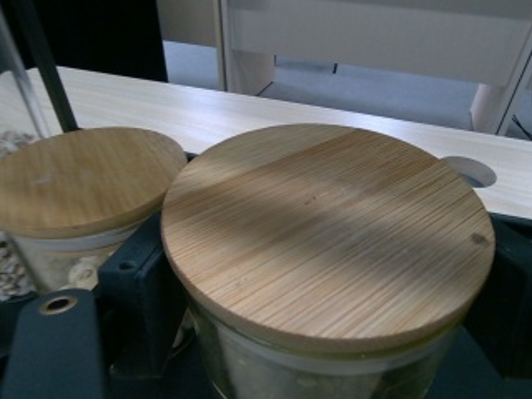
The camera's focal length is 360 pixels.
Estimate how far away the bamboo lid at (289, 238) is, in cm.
7.7
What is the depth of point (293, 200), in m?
0.086
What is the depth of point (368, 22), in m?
1.613
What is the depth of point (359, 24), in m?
1.627
